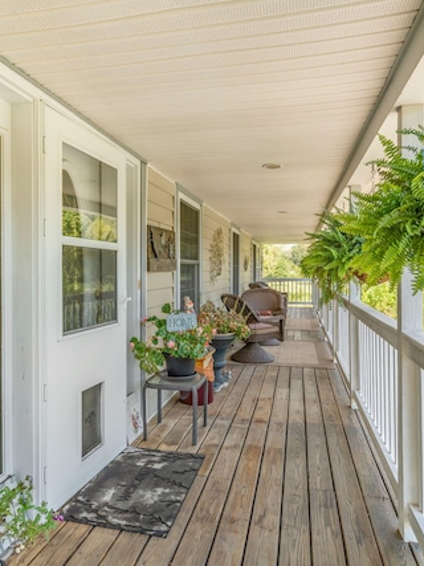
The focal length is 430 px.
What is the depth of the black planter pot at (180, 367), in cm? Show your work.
Opposite edges: (165, 365), (195, 365)
Actual size ≈ 22.8 cm
Size in the image = 195 − 165 = 30 px
Depth = focal length × actual size / size in the image = 430 × 22.8 / 30 = 326.8 cm
